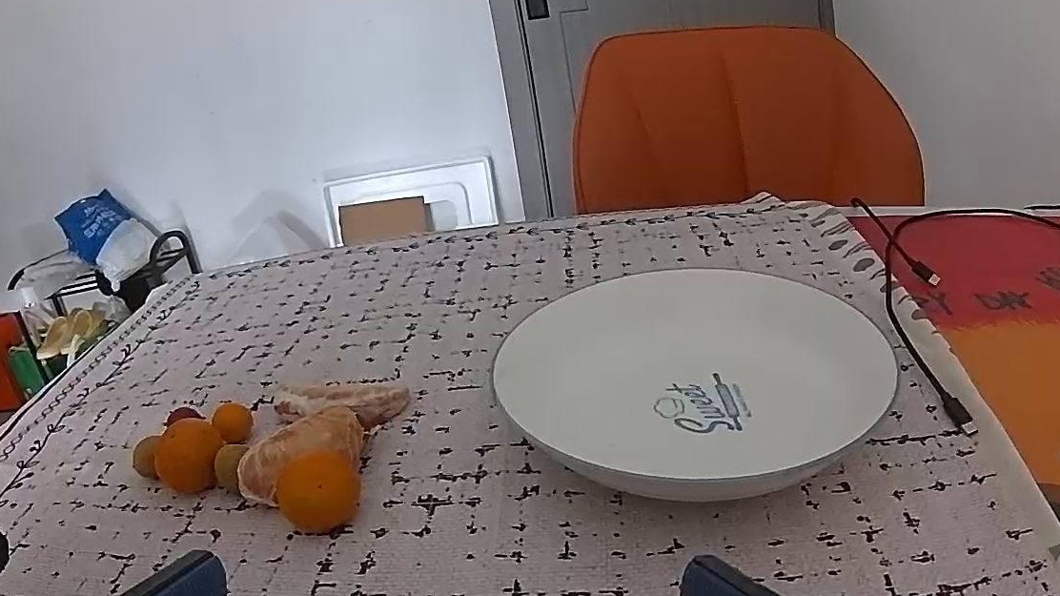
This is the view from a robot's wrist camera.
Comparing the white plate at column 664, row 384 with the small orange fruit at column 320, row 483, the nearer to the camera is the small orange fruit.
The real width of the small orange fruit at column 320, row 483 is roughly 3.9 centimeters.
